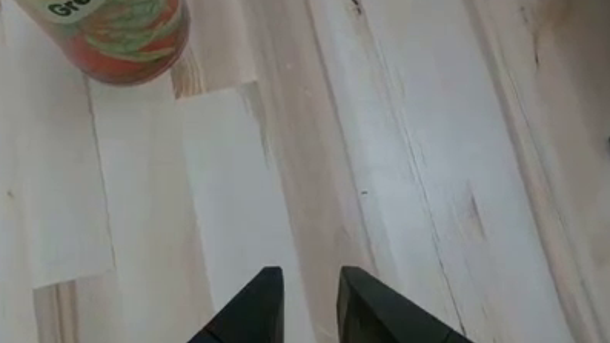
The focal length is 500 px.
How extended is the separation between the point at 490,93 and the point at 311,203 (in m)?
0.103

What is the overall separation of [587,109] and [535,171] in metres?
0.040

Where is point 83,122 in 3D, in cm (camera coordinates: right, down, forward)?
(-11.5, -2.5, 25.2)

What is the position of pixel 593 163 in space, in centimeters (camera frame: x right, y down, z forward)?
(13.4, -0.3, 24.4)

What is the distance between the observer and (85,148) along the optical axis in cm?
24.8

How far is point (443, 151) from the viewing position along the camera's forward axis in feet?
0.809

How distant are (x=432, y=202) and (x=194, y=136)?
0.120 meters

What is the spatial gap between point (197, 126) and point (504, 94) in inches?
5.97

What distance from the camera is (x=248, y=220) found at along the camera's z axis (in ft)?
0.782

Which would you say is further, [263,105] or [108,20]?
[263,105]

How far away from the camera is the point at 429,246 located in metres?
0.235

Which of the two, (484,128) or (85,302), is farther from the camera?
(484,128)

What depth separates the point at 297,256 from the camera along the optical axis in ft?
0.768

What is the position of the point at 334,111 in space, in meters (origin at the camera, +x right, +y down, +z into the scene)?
(0.014, -0.029, 0.252)

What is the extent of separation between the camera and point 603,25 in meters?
0.262

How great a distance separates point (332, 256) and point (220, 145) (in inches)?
3.05

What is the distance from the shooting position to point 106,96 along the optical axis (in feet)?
0.839

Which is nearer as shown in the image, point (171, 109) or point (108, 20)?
point (108, 20)

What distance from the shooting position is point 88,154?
0.248m

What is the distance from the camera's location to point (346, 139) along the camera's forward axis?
0.815ft

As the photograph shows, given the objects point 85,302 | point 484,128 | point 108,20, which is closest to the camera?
point 108,20

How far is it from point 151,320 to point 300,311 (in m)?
0.070

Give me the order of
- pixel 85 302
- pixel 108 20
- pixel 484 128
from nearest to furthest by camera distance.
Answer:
pixel 108 20 < pixel 85 302 < pixel 484 128
